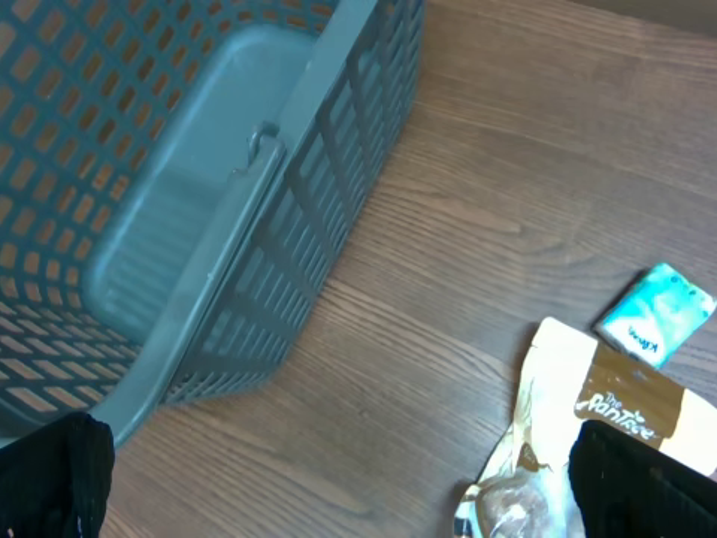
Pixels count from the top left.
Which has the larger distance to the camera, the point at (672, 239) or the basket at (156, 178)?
The basket at (156, 178)

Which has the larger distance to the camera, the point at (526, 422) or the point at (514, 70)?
The point at (514, 70)

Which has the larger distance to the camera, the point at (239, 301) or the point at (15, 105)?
The point at (15, 105)

